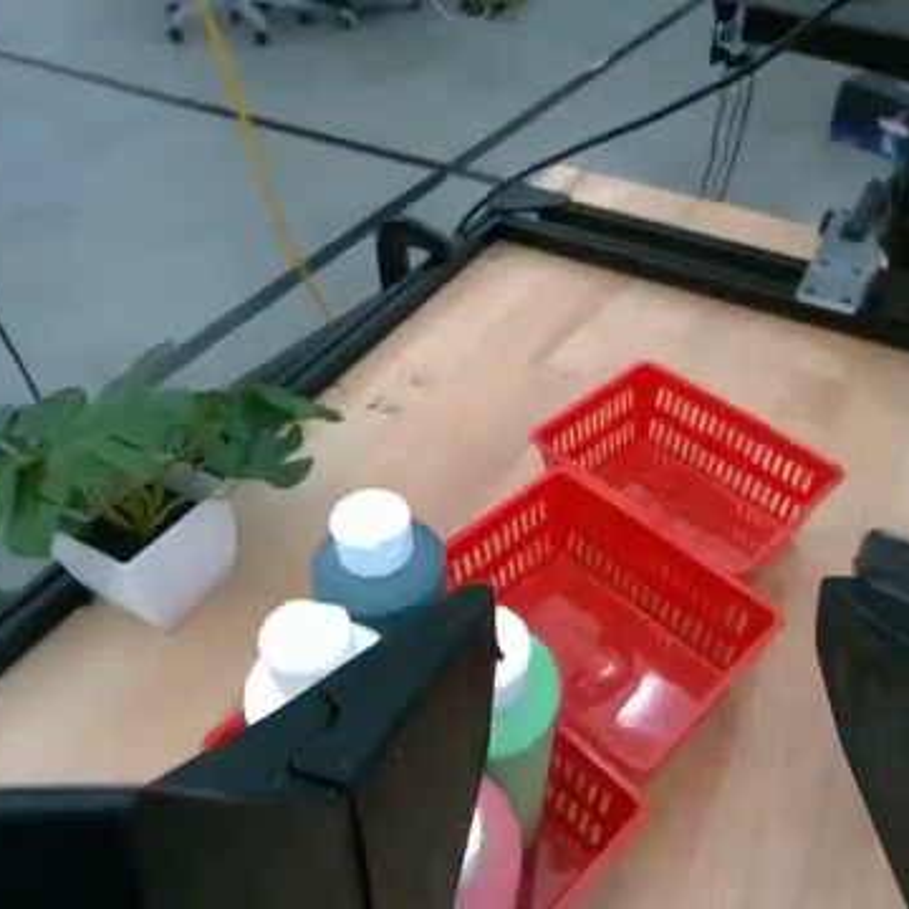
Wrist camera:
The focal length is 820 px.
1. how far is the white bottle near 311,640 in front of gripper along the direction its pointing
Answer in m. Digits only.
0.114
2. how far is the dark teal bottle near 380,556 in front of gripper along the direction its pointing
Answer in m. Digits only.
0.161
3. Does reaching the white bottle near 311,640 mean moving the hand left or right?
left
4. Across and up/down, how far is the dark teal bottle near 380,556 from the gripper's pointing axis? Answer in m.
left by 0.079 and down by 0.073
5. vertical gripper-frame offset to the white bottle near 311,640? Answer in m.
down by 0.077
